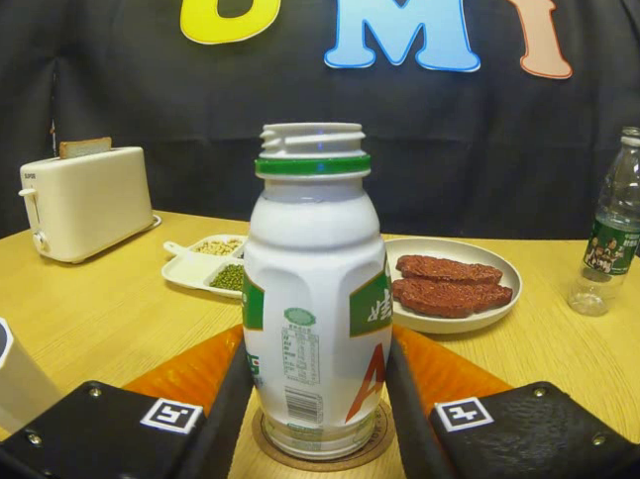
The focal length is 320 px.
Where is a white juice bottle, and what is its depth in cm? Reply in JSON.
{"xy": [316, 288], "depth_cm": 9.3}
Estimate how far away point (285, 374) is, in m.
0.101
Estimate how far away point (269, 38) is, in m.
0.696
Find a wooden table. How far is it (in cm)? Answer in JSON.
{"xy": [97, 308], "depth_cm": 30.3}
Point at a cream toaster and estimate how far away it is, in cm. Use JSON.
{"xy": [85, 202], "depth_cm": 42.0}
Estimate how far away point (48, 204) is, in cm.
36.7
